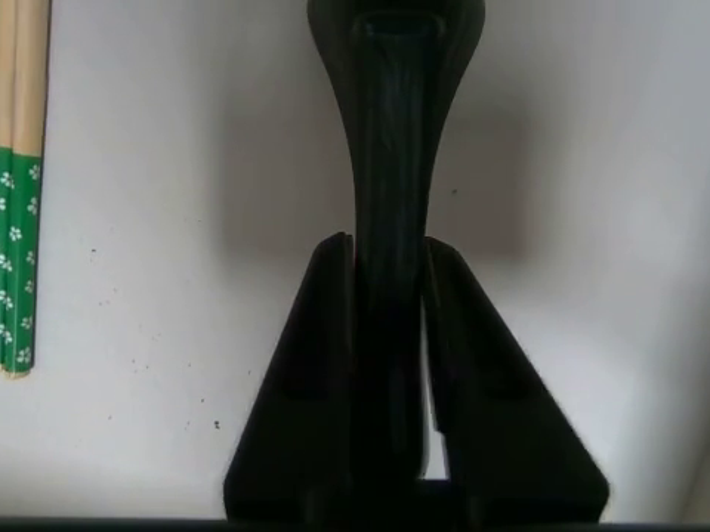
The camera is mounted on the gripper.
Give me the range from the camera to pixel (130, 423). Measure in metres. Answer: ~0.174 m.
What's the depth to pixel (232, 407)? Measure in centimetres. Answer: ~17.2 cm.
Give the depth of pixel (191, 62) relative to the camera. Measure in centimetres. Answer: ~14.8 cm.
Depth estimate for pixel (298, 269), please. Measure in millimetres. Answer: ~161 mm.
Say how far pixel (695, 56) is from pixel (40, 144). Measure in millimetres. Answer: ~204 mm.
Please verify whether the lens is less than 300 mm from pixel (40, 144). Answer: Yes.
